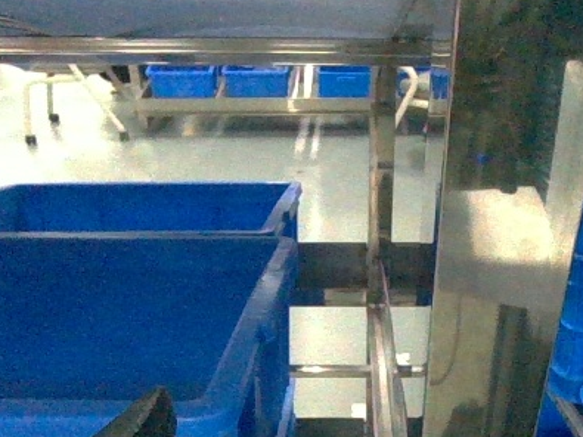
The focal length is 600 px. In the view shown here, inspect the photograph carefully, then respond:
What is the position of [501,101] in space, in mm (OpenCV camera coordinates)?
(48, -27, 136)

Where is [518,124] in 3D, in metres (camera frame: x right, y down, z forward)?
(0.054, -0.022, 0.138)

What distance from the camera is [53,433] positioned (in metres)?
0.29

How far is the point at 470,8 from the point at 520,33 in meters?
0.01

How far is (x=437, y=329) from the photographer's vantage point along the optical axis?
0.17 metres

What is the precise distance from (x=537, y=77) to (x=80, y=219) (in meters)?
0.97

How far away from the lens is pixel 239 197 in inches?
38.33

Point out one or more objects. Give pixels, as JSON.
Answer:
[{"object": "steel post", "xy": [502, 304]}]

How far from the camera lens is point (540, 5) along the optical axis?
0.414 ft

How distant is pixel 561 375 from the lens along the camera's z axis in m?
0.58

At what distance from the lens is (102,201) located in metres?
1.02

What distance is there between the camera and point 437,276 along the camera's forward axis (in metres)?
0.16

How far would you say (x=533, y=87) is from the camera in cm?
13.4

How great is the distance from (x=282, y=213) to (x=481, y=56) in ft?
2.10

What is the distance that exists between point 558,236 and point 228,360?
24.4 centimetres
